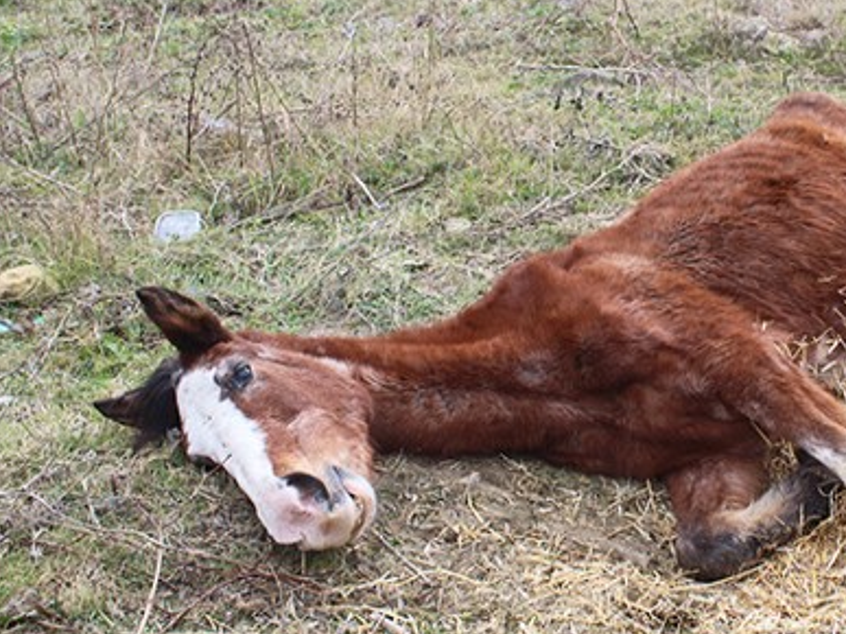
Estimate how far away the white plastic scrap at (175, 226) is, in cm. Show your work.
Opposite edges: (153, 228), (203, 222)
Real span ≈ 25.1 cm
Apparent span = √((203 − 153)² + (228 − 222)²) = 50 px
Focal length ≈ 1480 px
Distance from the camera = focal length × real span / apparent span = 1480 × 25.1 / 50 = 743.0 cm
